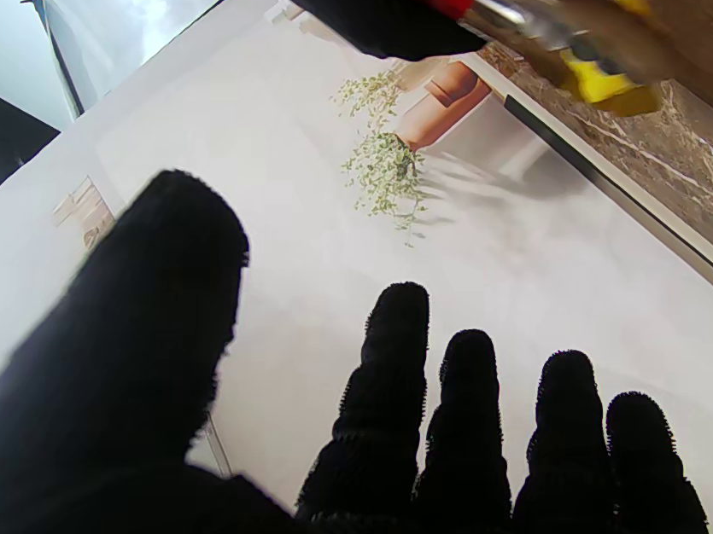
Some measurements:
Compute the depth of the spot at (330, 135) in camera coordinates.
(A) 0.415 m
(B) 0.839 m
(B)
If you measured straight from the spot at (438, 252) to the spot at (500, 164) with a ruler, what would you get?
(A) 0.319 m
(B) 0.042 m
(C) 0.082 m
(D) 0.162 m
(D)
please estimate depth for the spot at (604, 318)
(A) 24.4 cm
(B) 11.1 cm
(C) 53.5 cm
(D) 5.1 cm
(C)
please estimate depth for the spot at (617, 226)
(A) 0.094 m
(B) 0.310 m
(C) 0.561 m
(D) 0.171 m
(C)
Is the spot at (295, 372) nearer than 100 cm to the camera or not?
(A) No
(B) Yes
(B)
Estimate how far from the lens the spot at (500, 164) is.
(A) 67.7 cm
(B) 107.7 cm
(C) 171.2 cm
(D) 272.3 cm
(A)
